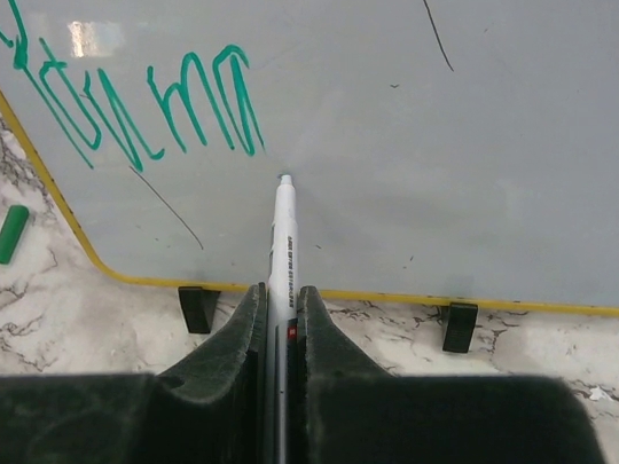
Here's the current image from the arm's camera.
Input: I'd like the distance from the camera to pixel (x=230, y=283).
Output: Around 10.0 in.
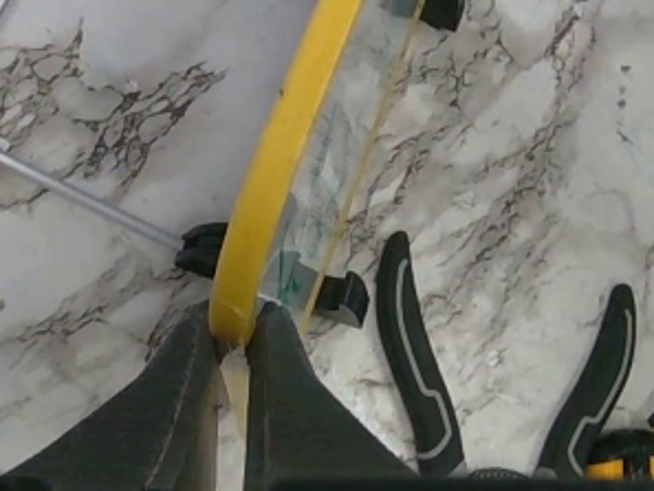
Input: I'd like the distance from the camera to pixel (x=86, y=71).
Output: Around 12.4 in.
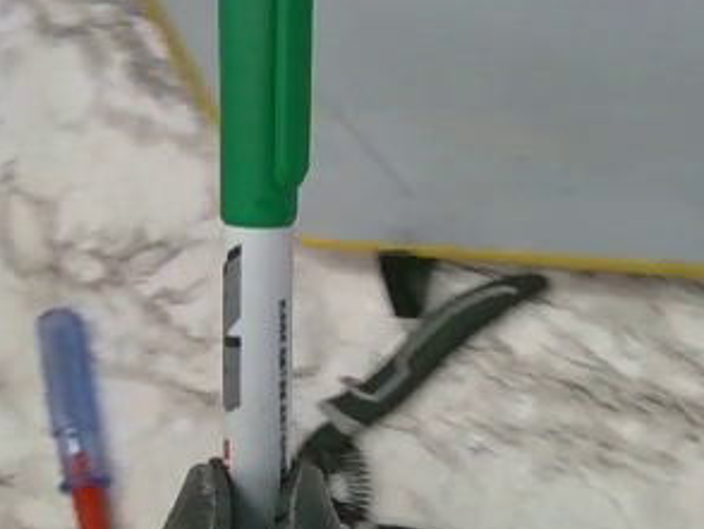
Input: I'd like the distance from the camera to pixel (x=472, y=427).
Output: Around 14.3 in.
